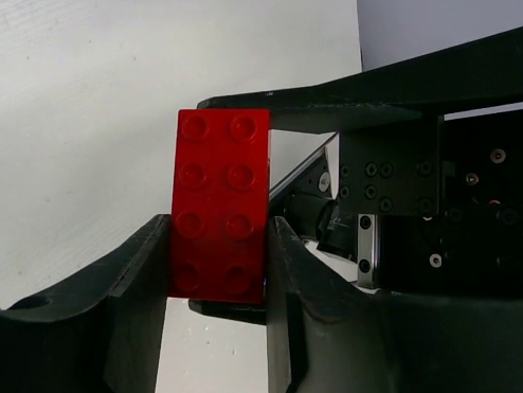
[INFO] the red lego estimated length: 6.3 cm
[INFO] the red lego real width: 3.1 cm
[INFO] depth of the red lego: 13.7 cm
